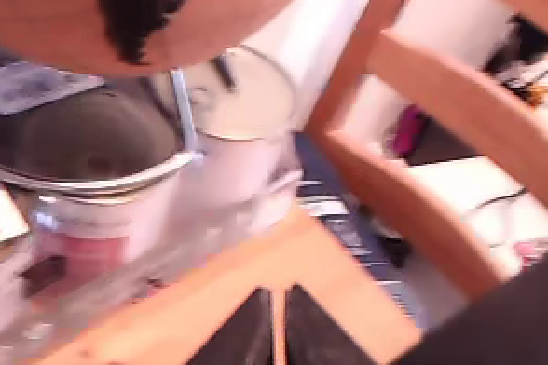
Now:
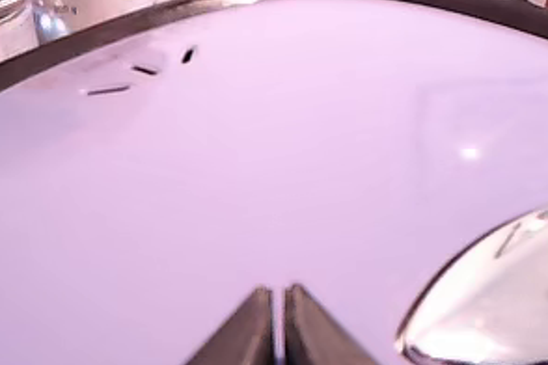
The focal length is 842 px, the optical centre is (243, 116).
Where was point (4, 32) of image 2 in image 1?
[155, 197]
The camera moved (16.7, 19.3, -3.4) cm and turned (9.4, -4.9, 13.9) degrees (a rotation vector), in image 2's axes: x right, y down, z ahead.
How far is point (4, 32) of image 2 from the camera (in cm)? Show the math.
In image 1: (155, 197)
Lens distortion: small
Corrected for the turn = (155, 197) rotated by (-9.4, 4.9, -13.9) degrees = (265, 349)
Parallax in y = 349 - 32 = 317 px
Pixels from centre = 349 - 116 = 233 px
Depth = (focal length * move down - pixels from centre * move ahead) / parallax = (842 * 19.3 - 233 * (-3.4)) / 317 = (16250.6 - (-792.2)) / 317 = 17042.8 / 317 = 53.8 cm
